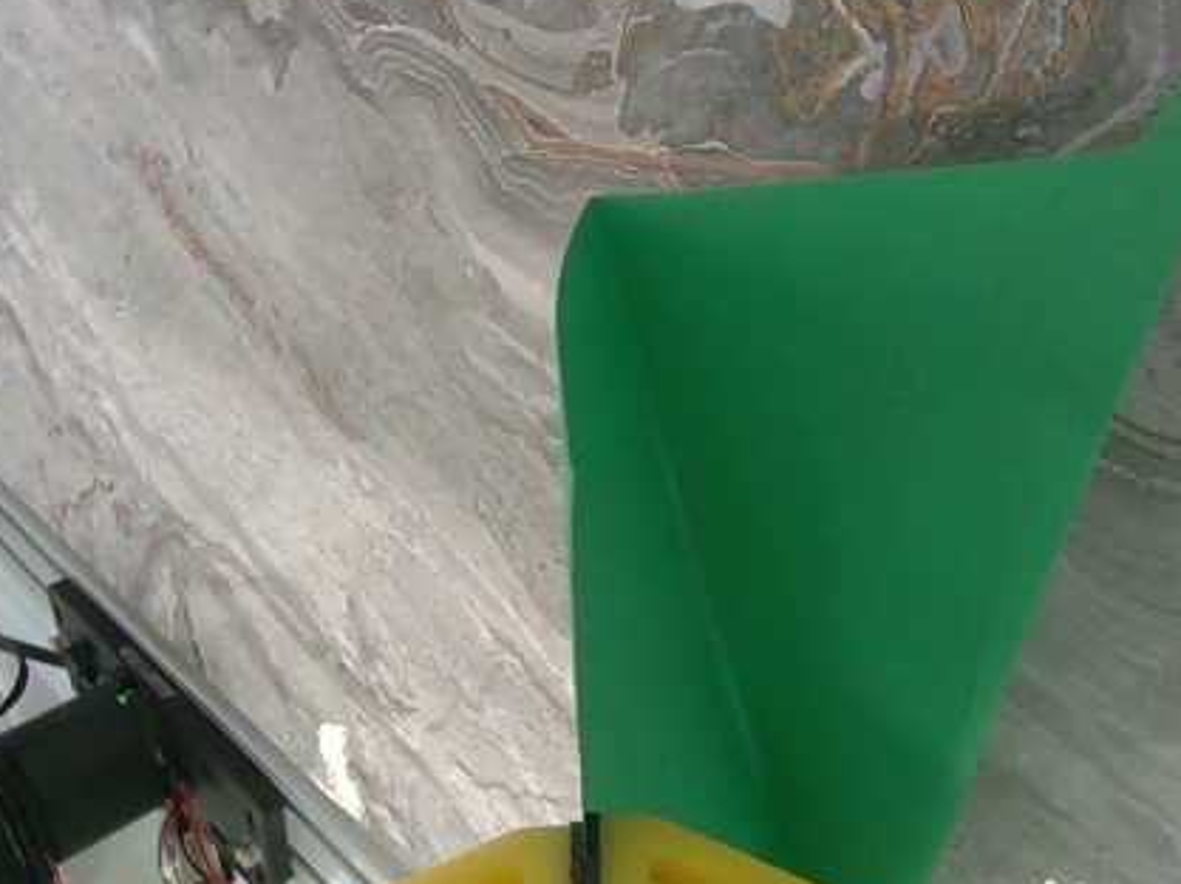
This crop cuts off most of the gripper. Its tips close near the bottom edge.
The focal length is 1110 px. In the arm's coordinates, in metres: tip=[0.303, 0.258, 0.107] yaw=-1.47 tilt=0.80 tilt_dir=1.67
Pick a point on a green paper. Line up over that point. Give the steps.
Green paper: pixel (842, 389)
Where the gripper would land: (1067, 506)
Offset right in the picture ≈ -0.031 m
Offset up in the picture ≈ 0.011 m
Picture right, in the arm's axes = (cos(yaw), sin(yaw)) = (cos(-1.47), sin(-1.47)) = (0.101, -0.995)
Picture up, in the arm's axes = (-sin(yaw), cos(yaw)) = (0.995, 0.101)
Move = offset right × picture right + offset up × picture up = -0.031 × (0.101, -0.995) + 0.011 × (0.995, 0.101) = (0.008, 0.032) m
New position = tip + move = (0.303, 0.258) + (0.008, 0.032) = (0.311, 0.290) m
Length of the move = √(0.008² + 0.032²) = 0.033 m
Lined up before the move (within 0.02 m)? 0.033 ≥ 0.02, so no
